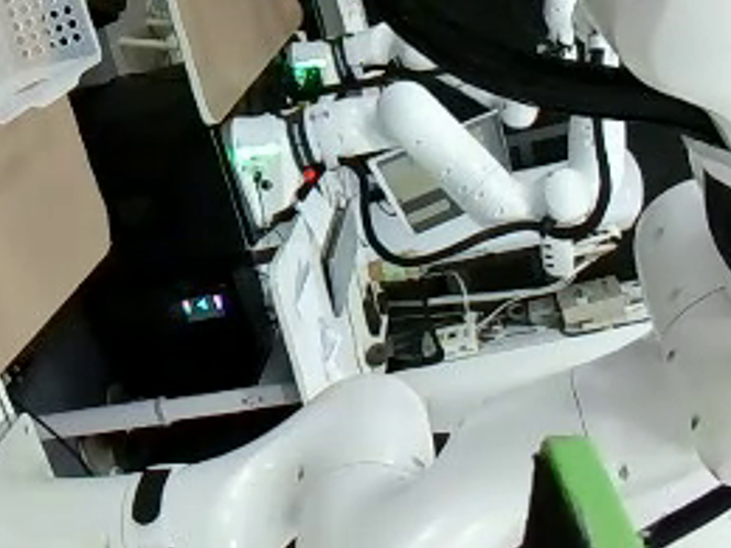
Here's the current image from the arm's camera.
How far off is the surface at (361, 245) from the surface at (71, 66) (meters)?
1.84 m
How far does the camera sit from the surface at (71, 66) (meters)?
0.74 m
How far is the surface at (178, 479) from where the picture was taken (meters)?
0.81 m
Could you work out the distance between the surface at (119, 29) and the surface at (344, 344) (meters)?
1.25 m
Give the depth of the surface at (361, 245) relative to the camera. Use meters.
2.57 m
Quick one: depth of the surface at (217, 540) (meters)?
0.78 m
